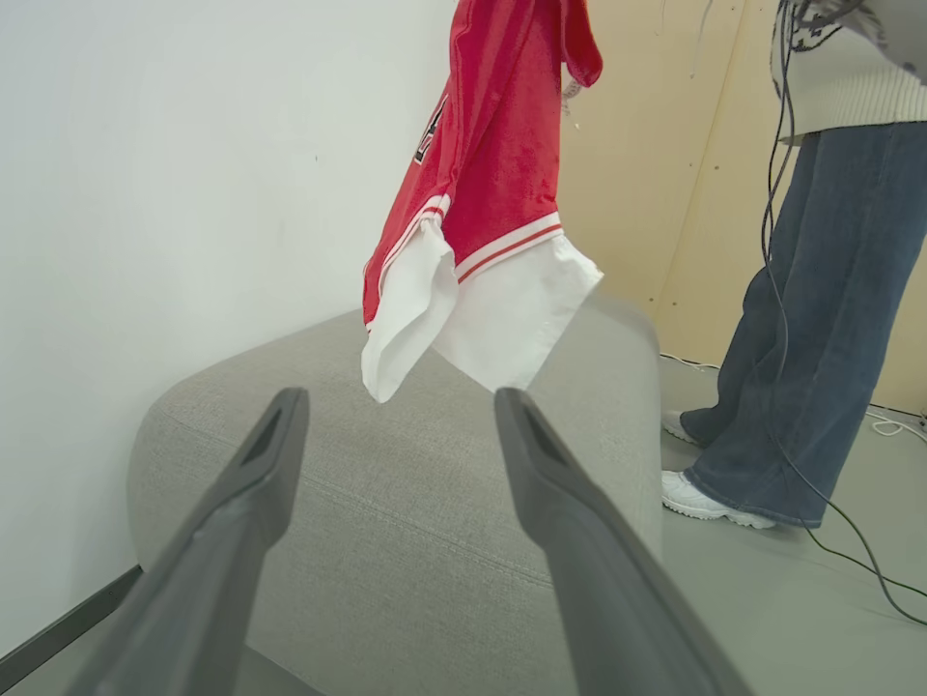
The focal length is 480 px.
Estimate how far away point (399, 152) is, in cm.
90.6
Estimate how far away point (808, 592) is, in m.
0.684
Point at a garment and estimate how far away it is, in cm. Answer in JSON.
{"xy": [877, 172], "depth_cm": 62.8}
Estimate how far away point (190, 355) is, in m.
0.615
